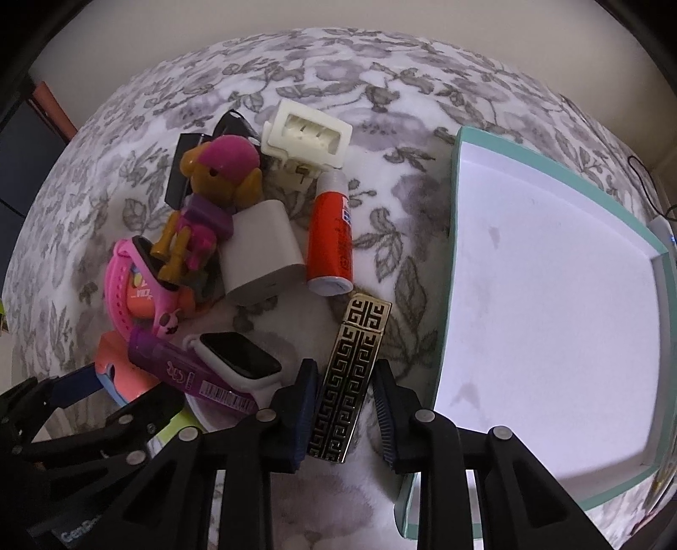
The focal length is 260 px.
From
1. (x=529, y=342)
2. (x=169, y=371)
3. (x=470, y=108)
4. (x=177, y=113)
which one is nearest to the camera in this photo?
(x=169, y=371)

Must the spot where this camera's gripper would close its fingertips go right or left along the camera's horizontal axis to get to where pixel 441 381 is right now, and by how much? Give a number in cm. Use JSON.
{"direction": "right", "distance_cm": 4.8}

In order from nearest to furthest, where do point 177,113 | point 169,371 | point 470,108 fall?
1. point 169,371
2. point 470,108
3. point 177,113

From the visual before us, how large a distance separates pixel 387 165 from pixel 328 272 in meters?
0.096

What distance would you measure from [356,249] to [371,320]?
4.1cm

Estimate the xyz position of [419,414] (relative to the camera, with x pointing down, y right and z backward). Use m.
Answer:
(0.038, 0.025, -0.077)

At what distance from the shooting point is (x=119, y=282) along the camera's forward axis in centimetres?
11.0

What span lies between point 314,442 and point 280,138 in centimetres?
15.9

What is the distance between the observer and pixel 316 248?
11.7cm

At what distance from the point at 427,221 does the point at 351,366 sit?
0.093 m

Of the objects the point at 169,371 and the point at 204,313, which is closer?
the point at 169,371

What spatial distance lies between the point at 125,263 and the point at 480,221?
0.213 metres

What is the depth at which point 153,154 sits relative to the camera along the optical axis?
18.1 centimetres

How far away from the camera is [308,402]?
9.2 centimetres

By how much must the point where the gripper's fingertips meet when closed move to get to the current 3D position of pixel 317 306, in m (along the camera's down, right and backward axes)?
(-0.032, -0.014, -0.005)

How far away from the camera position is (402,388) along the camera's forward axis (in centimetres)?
9.7

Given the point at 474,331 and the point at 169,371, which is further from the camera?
the point at 474,331

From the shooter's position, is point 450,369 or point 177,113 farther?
point 177,113

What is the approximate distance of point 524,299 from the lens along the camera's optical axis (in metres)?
0.126

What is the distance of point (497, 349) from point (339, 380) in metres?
0.085

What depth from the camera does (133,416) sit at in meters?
0.073

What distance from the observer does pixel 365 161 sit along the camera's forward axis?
157 mm

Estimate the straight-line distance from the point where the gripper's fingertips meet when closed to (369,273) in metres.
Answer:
0.052

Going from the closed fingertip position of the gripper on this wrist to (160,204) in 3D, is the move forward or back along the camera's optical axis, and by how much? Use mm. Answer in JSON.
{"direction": "forward", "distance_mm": 31}

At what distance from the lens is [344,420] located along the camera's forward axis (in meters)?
0.112

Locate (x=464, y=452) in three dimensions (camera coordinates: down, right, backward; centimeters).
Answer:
(4.7, 3.7, -6.3)

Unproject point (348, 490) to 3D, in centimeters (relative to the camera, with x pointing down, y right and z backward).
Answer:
(9.9, 0.3, -10.8)
